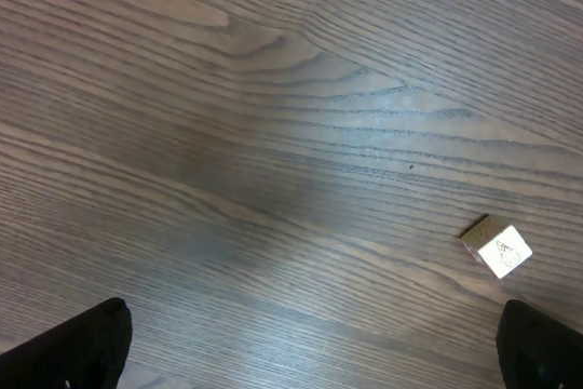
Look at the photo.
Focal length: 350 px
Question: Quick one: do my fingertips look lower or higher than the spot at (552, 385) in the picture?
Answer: higher

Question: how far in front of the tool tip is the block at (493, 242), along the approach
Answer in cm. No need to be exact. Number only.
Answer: 14

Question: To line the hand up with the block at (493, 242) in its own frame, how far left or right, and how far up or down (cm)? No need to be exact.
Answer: right by 13 / down by 7

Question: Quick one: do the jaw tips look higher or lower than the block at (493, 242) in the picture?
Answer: lower

